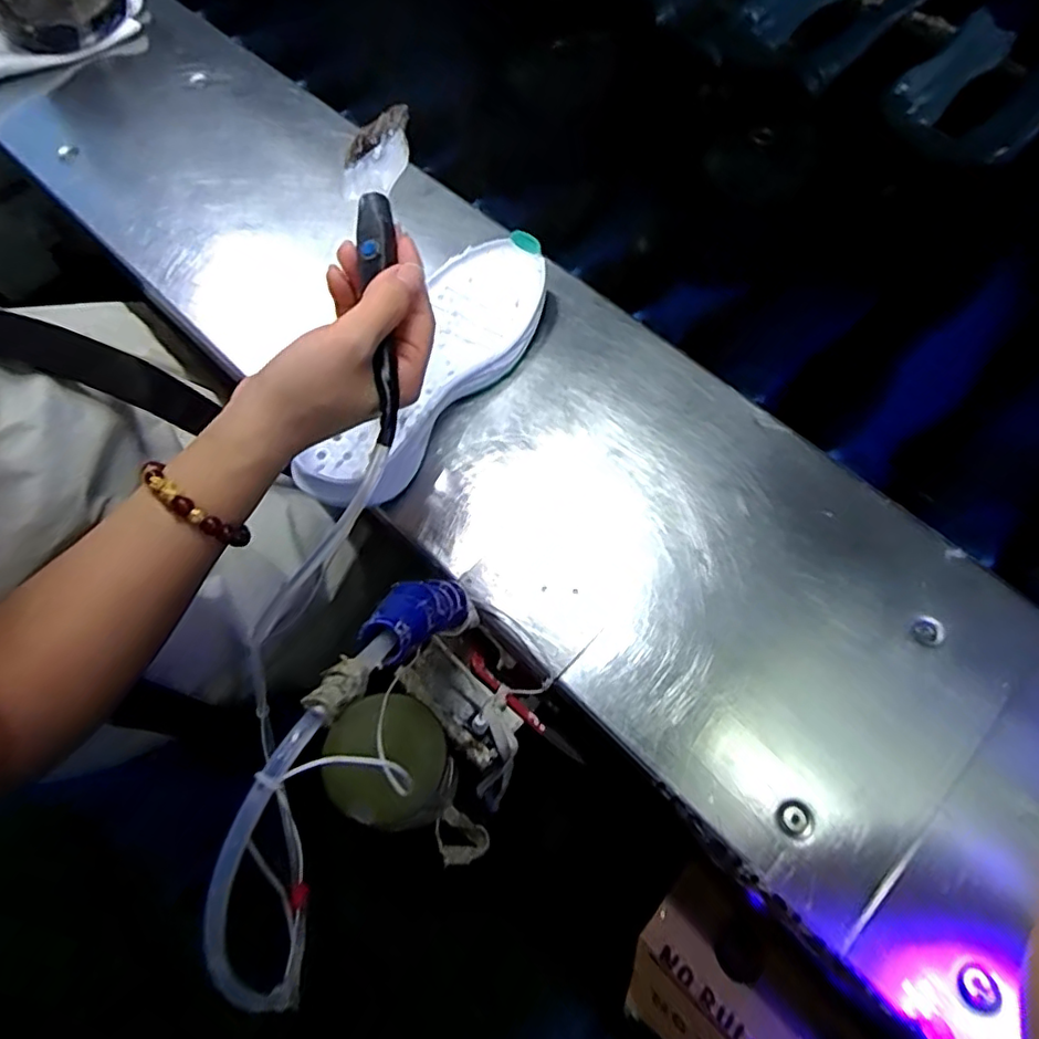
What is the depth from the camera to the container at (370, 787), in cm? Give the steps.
Edges: (395, 692), (395, 832)
Physical span parallel to the image plane ≈ 8.7 cm
Span in the image = 832 − 692 = 140 px
Focal length ≈ 640 px
Distance from the camera = focal length × physical span ÷ span in the image = 640 × 8.7 ÷ 140 = 39.8 cm
